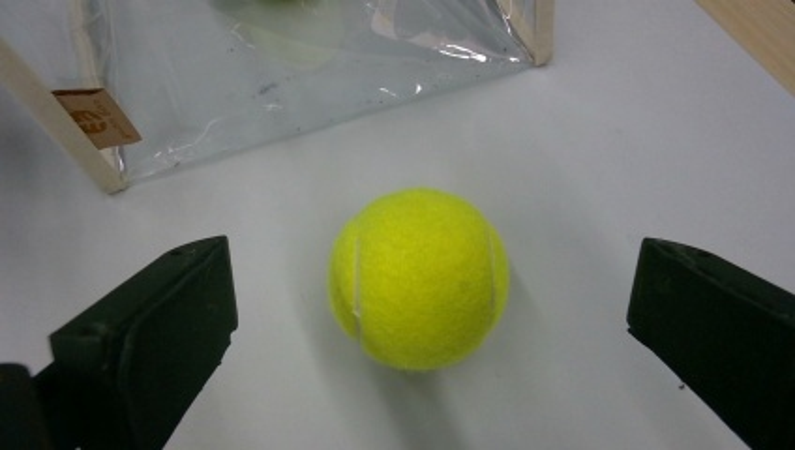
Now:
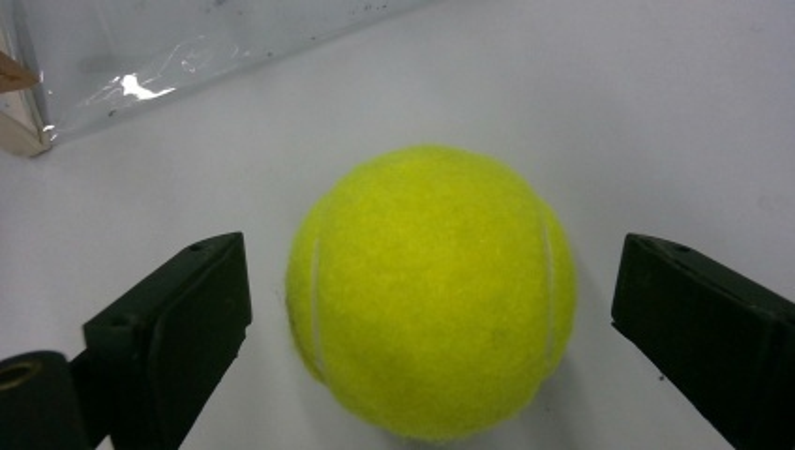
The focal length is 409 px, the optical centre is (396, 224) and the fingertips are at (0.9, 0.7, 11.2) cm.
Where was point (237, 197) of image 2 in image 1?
[274, 226]
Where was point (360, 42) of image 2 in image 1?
[366, 124]
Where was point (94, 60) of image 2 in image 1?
[165, 126]
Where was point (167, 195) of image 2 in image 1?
[219, 225]
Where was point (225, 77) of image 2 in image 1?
[264, 144]
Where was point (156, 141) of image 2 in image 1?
[211, 186]
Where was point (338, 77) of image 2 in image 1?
[349, 147]
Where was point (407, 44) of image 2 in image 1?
[400, 126]
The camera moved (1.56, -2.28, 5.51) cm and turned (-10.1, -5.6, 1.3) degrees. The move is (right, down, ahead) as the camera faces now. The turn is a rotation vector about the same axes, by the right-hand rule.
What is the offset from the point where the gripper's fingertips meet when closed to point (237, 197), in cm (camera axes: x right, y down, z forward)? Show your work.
Match in image 1: (274, 226)
Lens distortion: small
With the camera's turn undone = (274, 226) rotated by (10.1, 5.6, -1.3) degrees = (314, 156)
Shift in x = 314 - 237 = 77 px
Pixels from centre = 314 - 396 = -82 px
Depth = (focal length × move right - pixels from centre × move ahead) / shift = (409 × 1.56 - (-82) × 5.51) / 77 = (638.04 - (-451.82)) / 77 = 1089.86 / 77 = 14.2 cm
Right of the camera = (x - centre x) × depth / focal length = (237 - 396) × 14.2 / 409 = -5.5 cm
Down from the camera = (y - centre y) × depth / focal length = (197 - 224) × 14.2 / 409 = -0.9 cm
From the fingertips = (right, down, depth) - fingertips = (-5.5, -0.9, 14.2) - (0.9, 0.7, 11.2) = (-6.4, -1.6, 3.0) cm
Is that point where the fingertips would close? no
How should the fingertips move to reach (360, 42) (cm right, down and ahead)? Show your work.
Match in image 1: (366, 124)
Lens distortion: small
With the camera's turn undone = (366, 124) rotated by (10.1, 5.6, -1.3) degrees = (402, 44)
Shift in x = 402 - 360 = 42 px
Pixels from centre = 402 - 396 = 6 px
Depth = (focal length × move right - pixels from centre × move ahead) / shift = (409 × 1.56 - 6 × 5.51) / 42 = (638.04 - 33.06) / 42 = 604.98 / 42 = 14.4 cm
Right of the camera = (x - centre x) × depth / focal length = (360 - 396) × 14.4 / 409 = -1.3 cm
Down from the camera = (y - centre y) × depth / focal length = (42 - 224) × 14.4 / 409 = -6.4 cm
From the fingertips = (right, down, depth) - fingertips = (-1.3, -6.4, 14.4) - (0.9, 0.7, 11.2) = (-2.2, -7.1, 3.2) cm
Is that point where the fingertips would close? no
